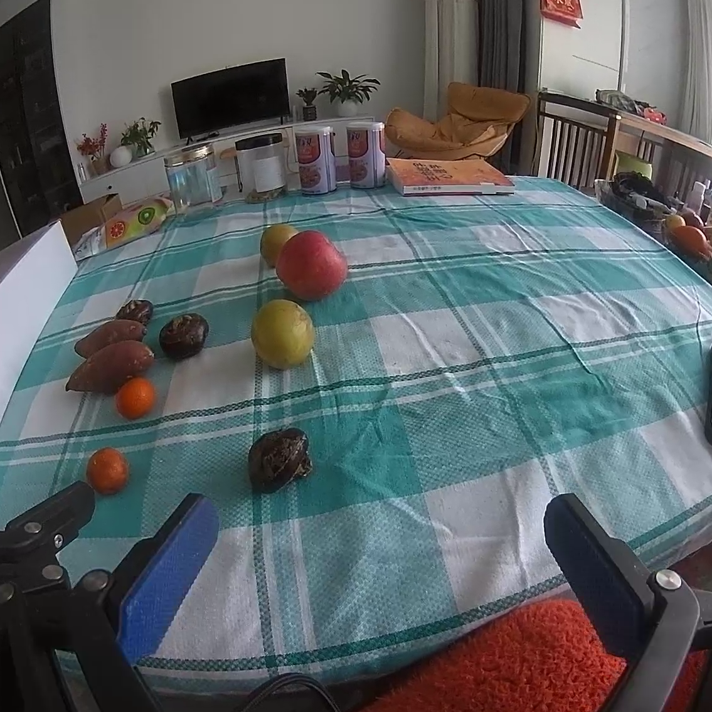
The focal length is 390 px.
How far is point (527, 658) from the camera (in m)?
0.124
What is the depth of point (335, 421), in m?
0.257
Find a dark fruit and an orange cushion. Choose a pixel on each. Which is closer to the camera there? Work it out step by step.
Dark fruit: pixel (279, 459), depth: about 20.2 cm
Orange cushion: pixel (498, 694), depth: about 11.0 cm
Compare the depths: 11.0 < 20.2
Closer to the camera: orange cushion
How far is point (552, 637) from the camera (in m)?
0.132
